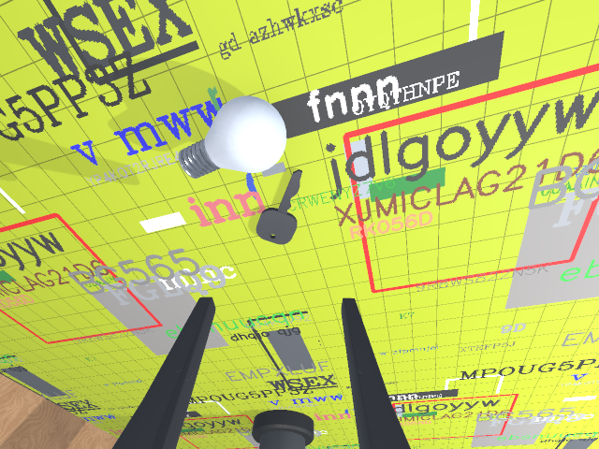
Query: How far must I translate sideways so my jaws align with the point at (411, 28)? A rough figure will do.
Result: Around 6 centimetres right.
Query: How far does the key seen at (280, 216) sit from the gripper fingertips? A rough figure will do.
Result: I estimate 7 centimetres.
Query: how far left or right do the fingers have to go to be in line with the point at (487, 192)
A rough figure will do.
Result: Roughly 13 centimetres right.
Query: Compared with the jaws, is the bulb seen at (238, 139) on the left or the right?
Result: My answer: left.
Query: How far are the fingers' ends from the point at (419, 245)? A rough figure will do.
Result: The gap is 12 centimetres.
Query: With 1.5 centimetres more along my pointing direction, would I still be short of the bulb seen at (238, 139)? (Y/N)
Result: Y
